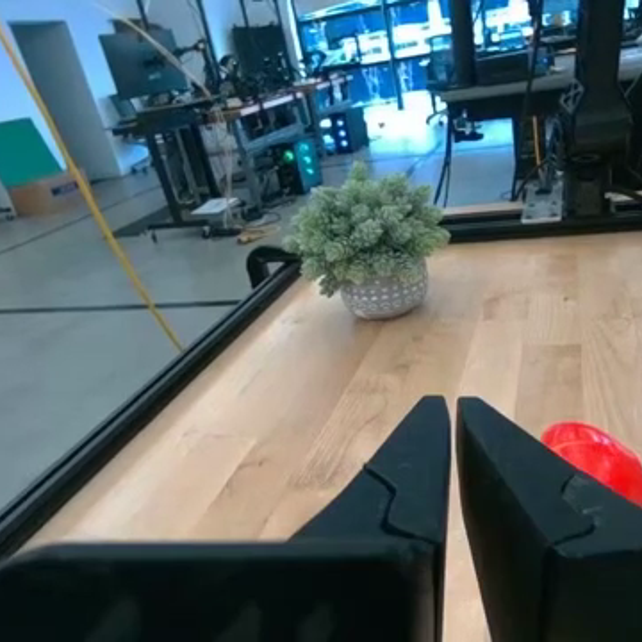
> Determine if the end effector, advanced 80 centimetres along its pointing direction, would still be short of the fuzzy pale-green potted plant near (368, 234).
no
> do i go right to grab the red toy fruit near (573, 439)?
yes
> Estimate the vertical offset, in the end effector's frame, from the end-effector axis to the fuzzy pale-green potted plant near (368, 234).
For the arm to point straight at the fuzzy pale-green potted plant near (368, 234), its up/down shift in the tool frame is 4.4 centimetres down.
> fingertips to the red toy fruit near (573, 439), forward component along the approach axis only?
The fingertips would draw even with the red toy fruit near (573, 439) after a forward move of 17.4 centimetres.
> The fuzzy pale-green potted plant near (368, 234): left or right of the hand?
To reach the fuzzy pale-green potted plant near (368, 234), the hand has to go left.
